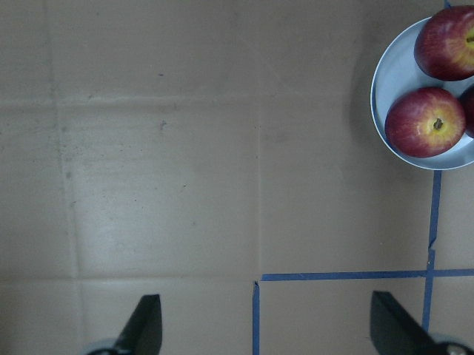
the apple at pixel [425, 122] offset left or right of the jaws = 185 mm to the right.
fingertips to the apple at pixel [425, 122] along approach axis = 217 mm.
the apple at pixel [425, 122] vertical alignment error from the gripper axis, hand camera = 96 mm up.
